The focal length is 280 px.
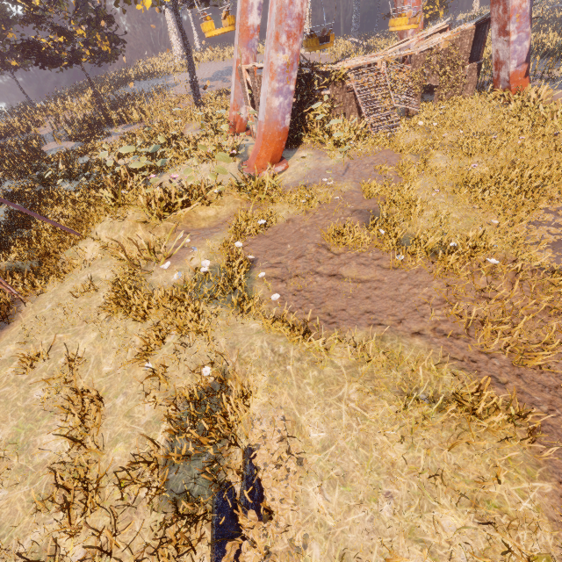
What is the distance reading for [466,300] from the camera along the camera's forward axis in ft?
19.8

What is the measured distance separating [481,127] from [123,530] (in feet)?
64.6

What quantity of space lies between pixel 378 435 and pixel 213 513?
8.24ft

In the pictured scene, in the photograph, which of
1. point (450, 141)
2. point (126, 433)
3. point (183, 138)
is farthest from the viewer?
point (183, 138)

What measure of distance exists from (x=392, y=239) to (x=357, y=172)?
610cm

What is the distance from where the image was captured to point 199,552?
12.4 ft

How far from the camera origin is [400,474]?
3.69 meters

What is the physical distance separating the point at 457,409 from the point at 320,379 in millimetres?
2043

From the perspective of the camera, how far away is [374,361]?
16.4 feet

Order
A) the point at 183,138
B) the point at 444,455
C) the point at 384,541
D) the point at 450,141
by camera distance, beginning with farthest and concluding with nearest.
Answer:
1. the point at 183,138
2. the point at 450,141
3. the point at 444,455
4. the point at 384,541

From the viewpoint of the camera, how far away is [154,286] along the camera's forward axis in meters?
7.67

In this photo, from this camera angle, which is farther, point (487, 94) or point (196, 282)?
point (487, 94)

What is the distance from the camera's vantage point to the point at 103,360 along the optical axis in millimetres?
6598

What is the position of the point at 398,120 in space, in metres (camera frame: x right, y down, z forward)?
(6.33, -8.66, 15.18)

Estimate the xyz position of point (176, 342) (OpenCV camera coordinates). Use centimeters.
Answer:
(-226, 131, 605)

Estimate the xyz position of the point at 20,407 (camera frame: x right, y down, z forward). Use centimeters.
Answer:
(-550, 268, 594)

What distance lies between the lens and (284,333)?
538 cm

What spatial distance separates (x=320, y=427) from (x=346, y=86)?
17477 mm

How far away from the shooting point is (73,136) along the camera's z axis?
2578 centimetres

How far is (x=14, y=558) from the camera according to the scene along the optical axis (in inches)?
159

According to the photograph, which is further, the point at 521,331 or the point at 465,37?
the point at 465,37

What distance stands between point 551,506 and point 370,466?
204 centimetres

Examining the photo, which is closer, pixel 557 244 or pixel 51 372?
pixel 51 372
